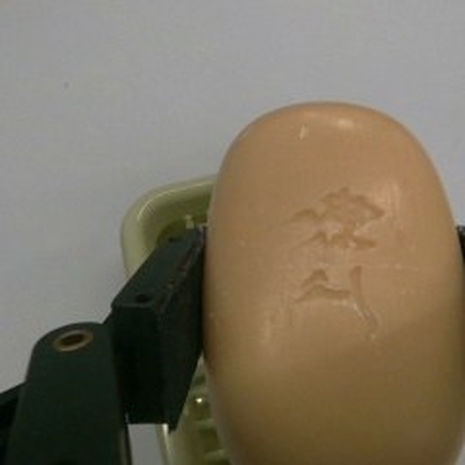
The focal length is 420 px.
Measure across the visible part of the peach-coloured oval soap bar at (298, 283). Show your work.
Real span ≈ 5.1 cm
Edge pixels: (206, 283), (464, 283)
Span in the image = 464 − 206 = 258 px
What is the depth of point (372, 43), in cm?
26.3
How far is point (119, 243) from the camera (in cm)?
18.2
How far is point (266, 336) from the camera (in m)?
0.074
